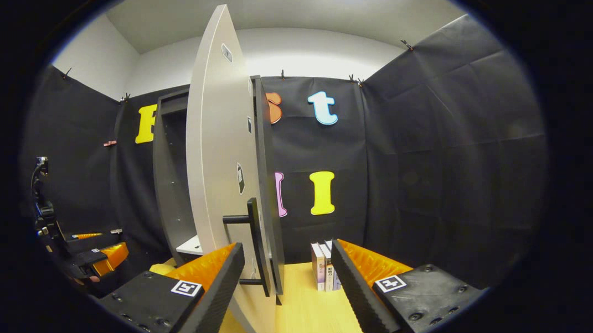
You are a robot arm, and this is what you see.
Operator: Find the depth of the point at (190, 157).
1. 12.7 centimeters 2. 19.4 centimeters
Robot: 1
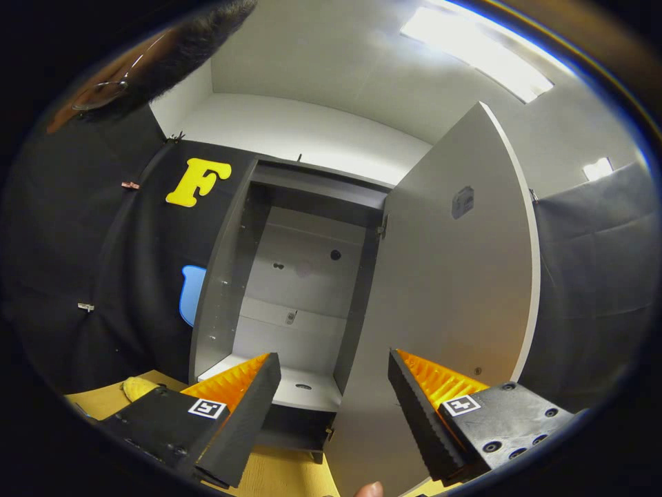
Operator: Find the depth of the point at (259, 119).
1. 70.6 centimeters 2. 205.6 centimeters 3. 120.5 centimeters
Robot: 3
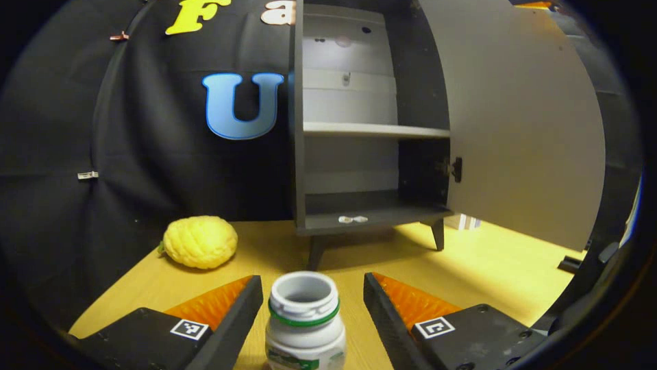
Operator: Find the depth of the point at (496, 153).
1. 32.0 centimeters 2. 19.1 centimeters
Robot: 1
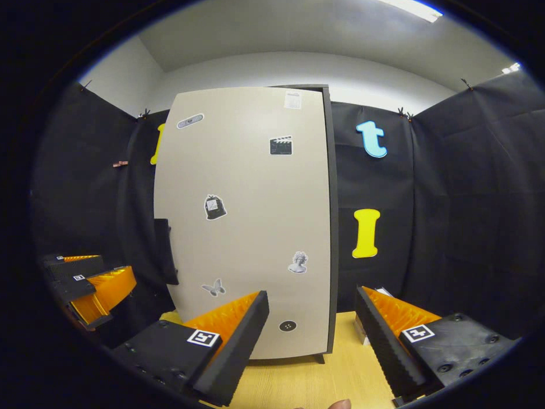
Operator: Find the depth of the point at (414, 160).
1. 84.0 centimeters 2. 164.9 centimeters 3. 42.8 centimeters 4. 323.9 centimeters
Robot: 1
